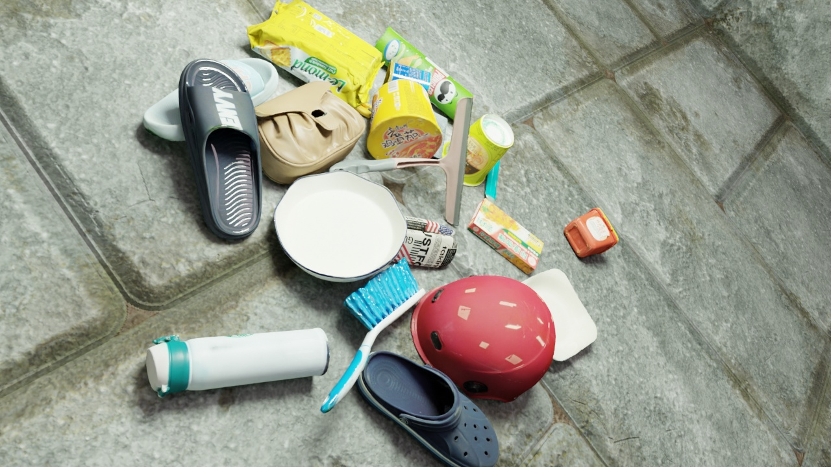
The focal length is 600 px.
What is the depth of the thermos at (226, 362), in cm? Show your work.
Opposite edges: (146, 369), (328, 346)
Physical span across the view ≈ 23.9 cm
Span in the image = √((328 − 146)² + (369 − 346)²) = 183 px
Distance from the camera = focal length × physical span / span in the image = 600 × 23.9 / 183 = 78.4 cm
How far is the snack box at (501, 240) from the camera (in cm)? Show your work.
Opposite edges: (474, 211), (538, 261)
Physical span across the view ≈ 16.0 cm
Span in the image = √((538 − 474)² + (261 − 211)²) = 81 px
Distance from the camera = focal length × physical span / span in the image = 600 × 16.0 / 81 = 118.5 cm
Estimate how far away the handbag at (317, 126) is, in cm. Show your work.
Opposite edges: (261, 163), (364, 117)
Physical span across the view ≈ 18.9 cm
Span in the image = √((364 − 261)² + (163 − 117)²) = 113 px
Distance from the camera = focal length × physical span / span in the image = 600 × 18.9 / 113 = 100.4 cm
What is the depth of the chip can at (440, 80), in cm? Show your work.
Opposite edges: (377, 40), (455, 106)
Physical span across the view ≈ 21.7 cm
Span in the image = √((455 − 377)² + (106 − 40)²) = 102 px
Distance from the camera = focal length × physical span / span in the image = 600 × 21.7 / 102 = 127.6 cm
